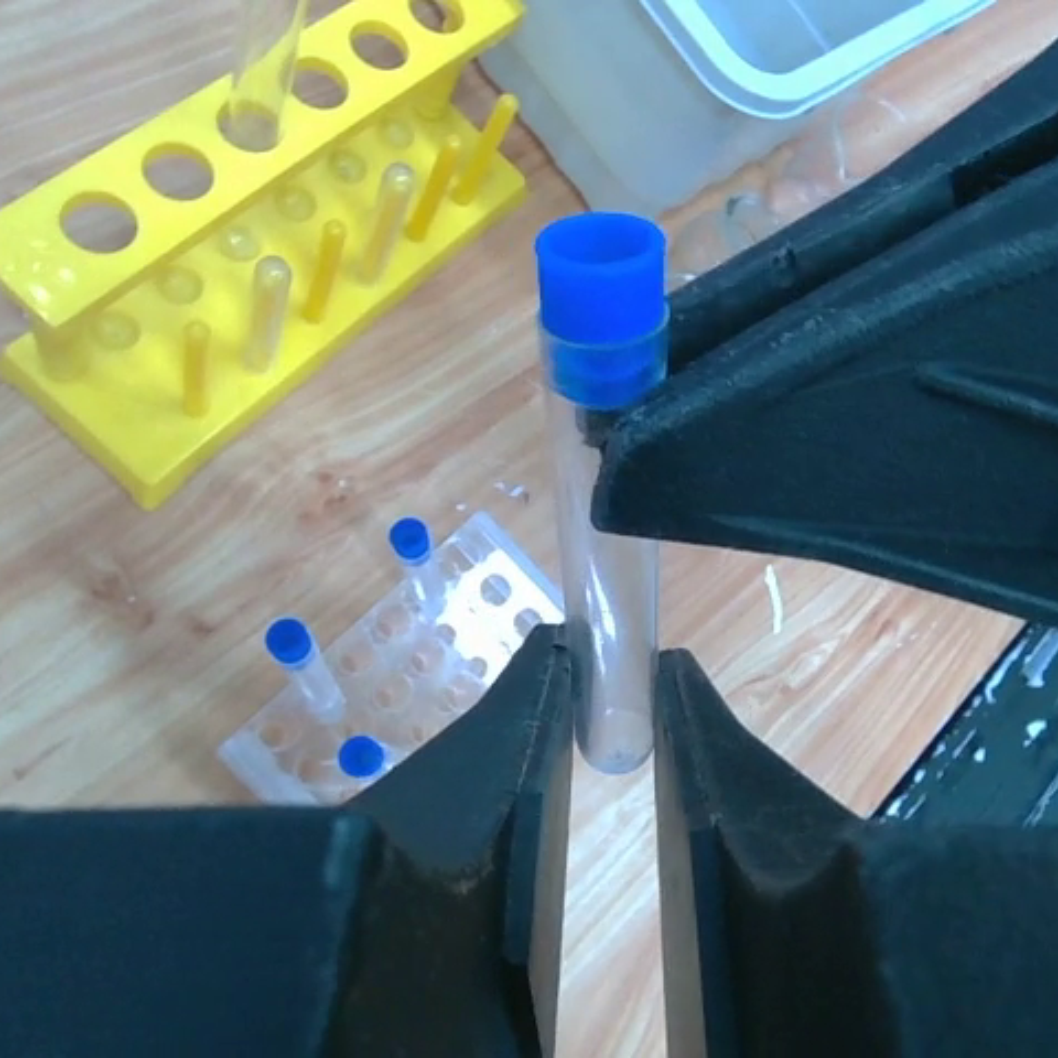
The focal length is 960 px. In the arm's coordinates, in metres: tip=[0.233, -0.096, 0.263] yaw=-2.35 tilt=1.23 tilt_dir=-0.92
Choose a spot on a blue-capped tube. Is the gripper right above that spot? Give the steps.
Blue-capped tube: at (598, 247)
Going straight down, the gripper lands at: (613, 657)
Offset right in the image ~ -0.027 m
Offset up in the image ~ 0.025 m
Image right, in the arm's axes = (cos(yaw), sin(yaw)) = (cos(-2.35), sin(-2.35)) = (-0.703, -0.711)
Image up, in the arm's axes = (-sin(yaw), cos(yaw)) = (0.711, -0.703)
Move = offset right * image right + offset up * image up = -0.027 * (-0.703, -0.711) + 0.025 * (0.711, -0.703) = (0.037, 0.002) m
Goal = tip + move = (0.233, -0.096) + (0.037, 0.002) = (0.270, -0.094) m
Distance to move = sqrt(0.037**2 + 0.002**2) = 0.037 m
Lined up (within 0.02 m)? 0.037 >= 0.02, so no
